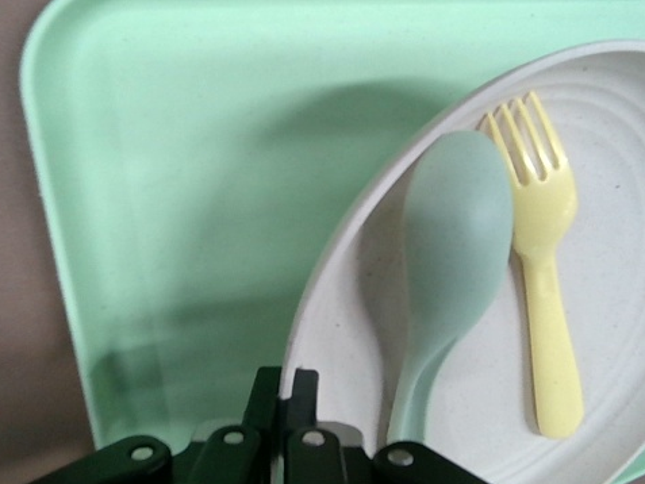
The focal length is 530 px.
Let me check the distance from the surface at (188, 457) to the surface at (641, 4). Give it in millimetres. Return JSON.

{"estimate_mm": 264}

The surface at (119, 192) vs the surface at (188, 457): is the first one farther from the camera? Return JSON.

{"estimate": true}

Of the two, the surface at (615, 269) and the surface at (138, 98), which one is farther back? Return JSON.

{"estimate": "surface at (615, 269)"}

I'm wondering how far the surface at (586, 434) is from the surface at (73, 253). Give it in millimetres. Return JSON.

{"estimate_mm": 219}

Give the depth of the surface at (586, 434) relative to the camera. Give it in millimetres. Return JSON.

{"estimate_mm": 230}

I'd like to know which is nearer the camera: the surface at (73, 253) or the surface at (641, 4). Return JSON.

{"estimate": "surface at (73, 253)"}

What is the true 3D distance from the surface at (615, 269) to the surface at (119, 192)? Give it in millimetres. Return JSON.

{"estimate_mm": 191}

